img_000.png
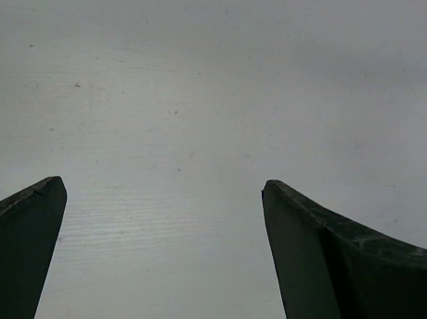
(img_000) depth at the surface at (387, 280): 2.6 in
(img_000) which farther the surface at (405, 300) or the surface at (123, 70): The surface at (123, 70)
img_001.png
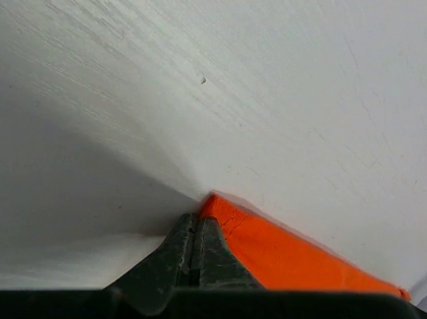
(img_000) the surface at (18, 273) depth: 4.1 in
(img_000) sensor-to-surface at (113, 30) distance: 12.2 in
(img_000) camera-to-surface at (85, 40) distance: 11.8 in
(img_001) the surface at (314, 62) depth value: 5.5 in
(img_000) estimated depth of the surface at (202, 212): 14.5 in
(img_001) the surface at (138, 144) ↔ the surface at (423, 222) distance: 14.4 in
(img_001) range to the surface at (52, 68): 3.4 in
